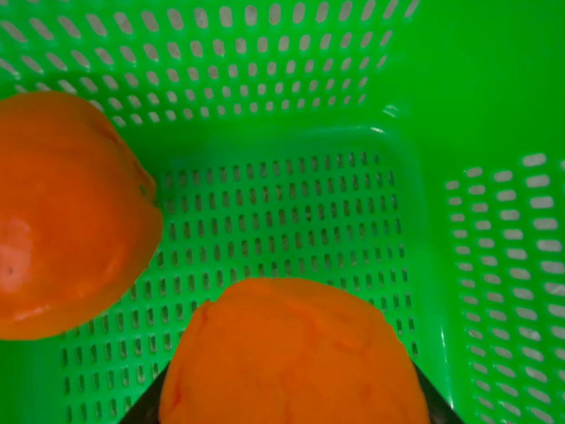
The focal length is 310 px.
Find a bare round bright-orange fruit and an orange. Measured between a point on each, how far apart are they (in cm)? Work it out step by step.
Bare round bright-orange fruit: pixel (12, 217), depth ≈ 7.9 cm
Orange: pixel (291, 370), depth ≈ 6.0 cm
Offset across the image ≈ 7.7 cm
Depth offset = 7.9 - 6.0 = 1.9 cm
Distance = √(offset across the image² + depth offset²) = √(7.7² + 1.9²) = 7.9 cm
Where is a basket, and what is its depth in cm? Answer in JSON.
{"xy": [421, 101], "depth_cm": 13.6}
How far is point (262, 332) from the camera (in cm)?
6.5
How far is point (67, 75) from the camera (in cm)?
10.4
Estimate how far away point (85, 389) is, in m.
0.138
